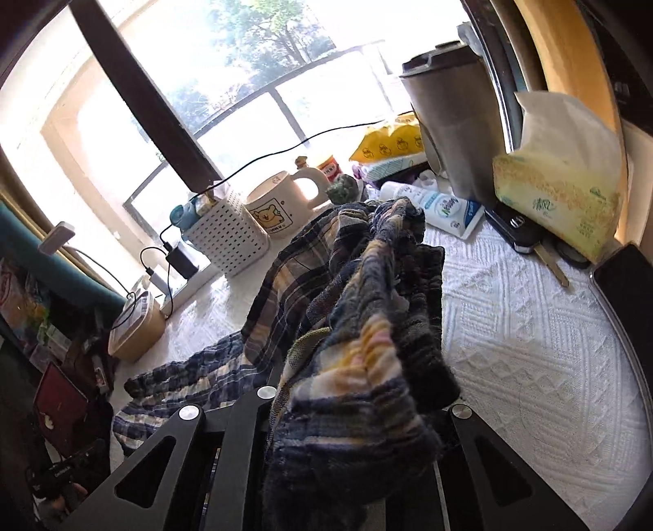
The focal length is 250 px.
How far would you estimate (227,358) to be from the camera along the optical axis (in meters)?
0.22

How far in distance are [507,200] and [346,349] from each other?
0.658ft

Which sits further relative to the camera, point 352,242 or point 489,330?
point 489,330

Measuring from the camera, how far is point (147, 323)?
1.279ft

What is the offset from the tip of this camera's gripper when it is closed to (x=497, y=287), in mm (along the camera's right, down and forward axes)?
(134, -30, 33)

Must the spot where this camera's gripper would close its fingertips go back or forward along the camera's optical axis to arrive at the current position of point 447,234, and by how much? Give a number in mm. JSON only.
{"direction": "forward", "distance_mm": 95}

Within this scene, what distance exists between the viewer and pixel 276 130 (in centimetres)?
160.0

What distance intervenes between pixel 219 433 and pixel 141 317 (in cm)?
46.8

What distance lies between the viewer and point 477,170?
18.9 cm

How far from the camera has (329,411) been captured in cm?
5.9

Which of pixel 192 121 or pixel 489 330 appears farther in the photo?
pixel 192 121

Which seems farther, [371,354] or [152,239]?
[152,239]

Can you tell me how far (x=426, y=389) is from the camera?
0.07m

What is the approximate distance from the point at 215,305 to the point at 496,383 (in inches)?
15.11

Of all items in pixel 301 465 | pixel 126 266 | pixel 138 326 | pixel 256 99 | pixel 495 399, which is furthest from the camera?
pixel 126 266

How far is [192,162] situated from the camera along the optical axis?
1.325 feet

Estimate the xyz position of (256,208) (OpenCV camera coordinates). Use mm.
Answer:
(-106, -112, 370)

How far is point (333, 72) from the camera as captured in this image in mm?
1395

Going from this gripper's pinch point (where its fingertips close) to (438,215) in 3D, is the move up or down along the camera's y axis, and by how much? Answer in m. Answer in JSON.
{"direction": "up", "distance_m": 0.100}

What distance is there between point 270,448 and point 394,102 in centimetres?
214.1

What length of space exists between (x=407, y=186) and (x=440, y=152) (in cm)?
5.9

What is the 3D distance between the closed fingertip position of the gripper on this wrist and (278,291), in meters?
0.05

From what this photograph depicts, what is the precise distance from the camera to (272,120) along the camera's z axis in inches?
60.85

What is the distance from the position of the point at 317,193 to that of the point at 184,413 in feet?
1.21

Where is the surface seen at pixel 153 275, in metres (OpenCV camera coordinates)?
(-0.366, -0.011, 0.448)

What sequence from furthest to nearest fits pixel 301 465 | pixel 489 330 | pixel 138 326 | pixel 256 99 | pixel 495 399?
pixel 256 99 > pixel 138 326 > pixel 489 330 > pixel 495 399 > pixel 301 465

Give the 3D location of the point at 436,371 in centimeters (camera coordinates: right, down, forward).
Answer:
(3.5, 2.8, 6.9)
